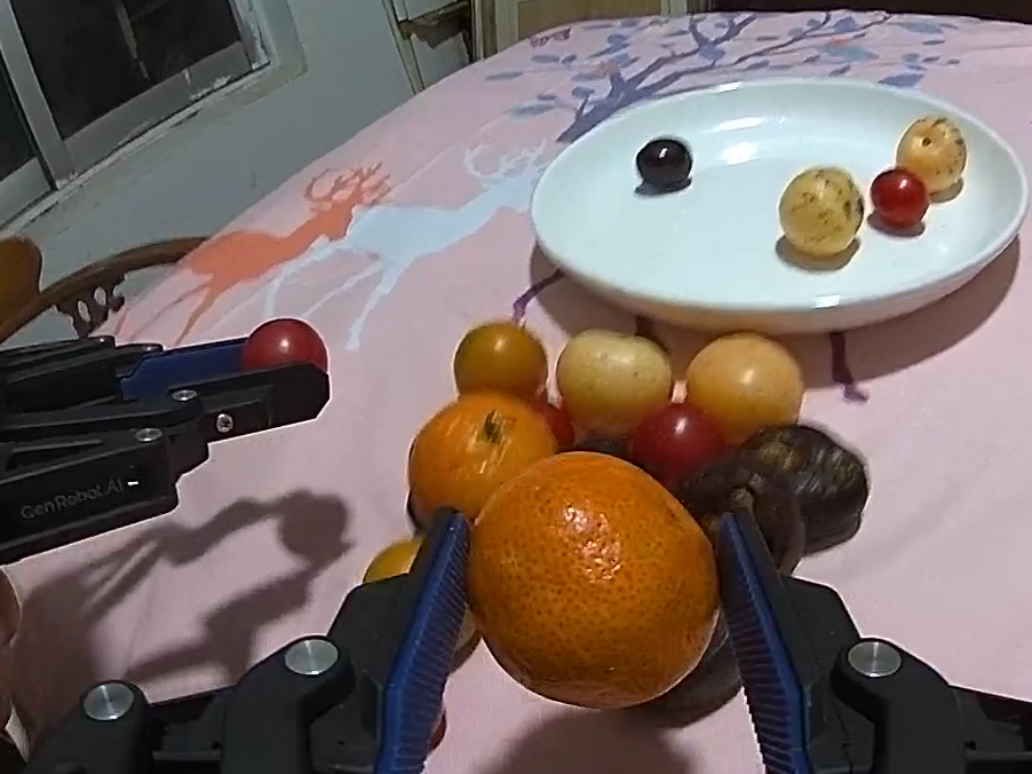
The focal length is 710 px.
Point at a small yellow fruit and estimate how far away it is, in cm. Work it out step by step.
Location: (823, 204)
Edges: (822, 167), (822, 257)
Size in pixels = 257 − 167 = 90 px
Physical size ≈ 4.1 cm
Depth = focal length × physical size / size in pixels = 710 × 4.1 / 90 = 32.3 cm
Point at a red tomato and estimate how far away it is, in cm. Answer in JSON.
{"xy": [277, 344], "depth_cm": 20.6}
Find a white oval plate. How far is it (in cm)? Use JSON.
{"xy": [690, 255], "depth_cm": 34.3}
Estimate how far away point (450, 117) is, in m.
0.600
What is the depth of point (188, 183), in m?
1.241
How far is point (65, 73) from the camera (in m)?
1.019
